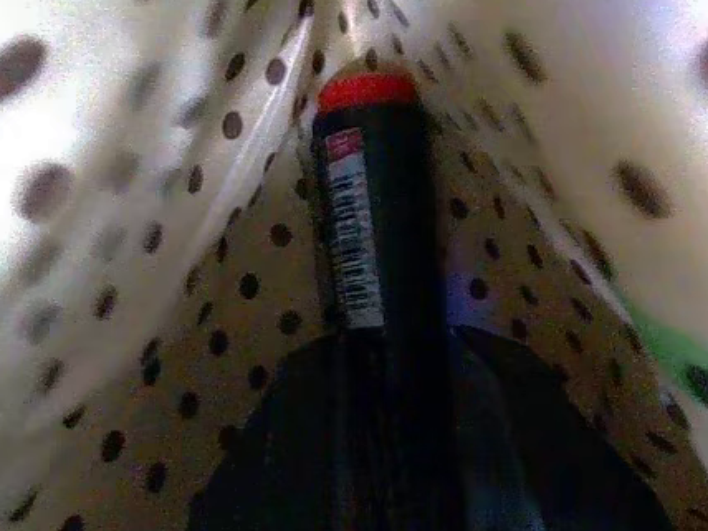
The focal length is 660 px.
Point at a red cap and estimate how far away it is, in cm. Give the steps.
Pixel: (361, 90)
Opposite edges: (320, 94), (414, 85)
Size in pixels = √((414 - 320)² + (94 - 85)²) = 94 px
Physical size ≈ 1.4 cm
Depth = focal length · physical size / size in pixels = 660 · 1.4 / 94 = 9.8 cm
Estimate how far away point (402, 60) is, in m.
0.10
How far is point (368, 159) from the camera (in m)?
0.09
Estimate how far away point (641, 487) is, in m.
0.07
